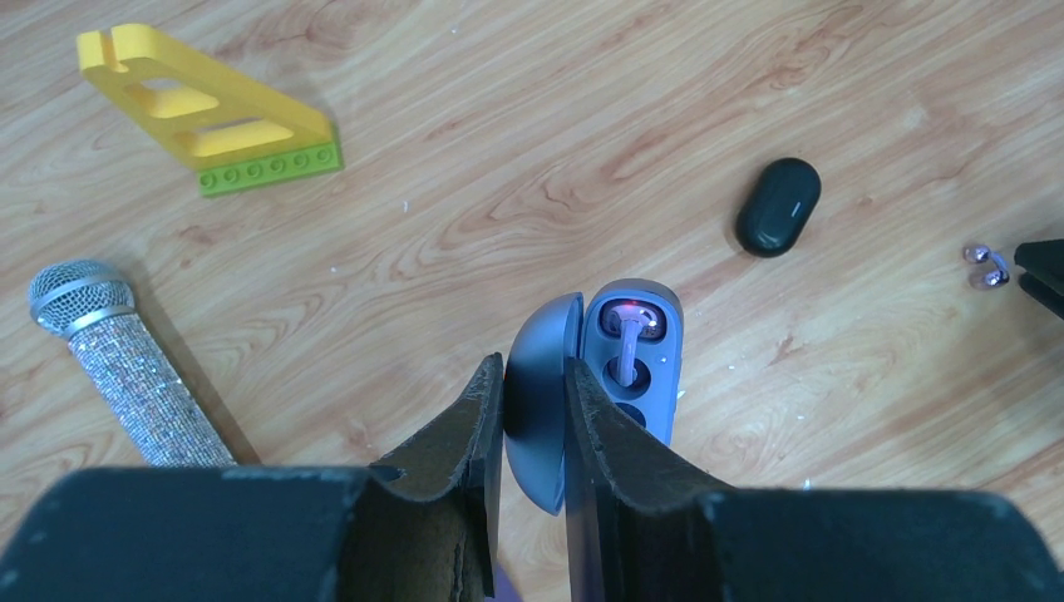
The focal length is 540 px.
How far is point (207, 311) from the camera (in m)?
0.364
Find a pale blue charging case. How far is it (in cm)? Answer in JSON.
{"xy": [560, 335], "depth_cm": 14.0}
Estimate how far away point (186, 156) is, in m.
0.334
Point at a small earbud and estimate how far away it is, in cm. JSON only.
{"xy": [991, 279], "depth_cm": 34.8}
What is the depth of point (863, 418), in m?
0.346
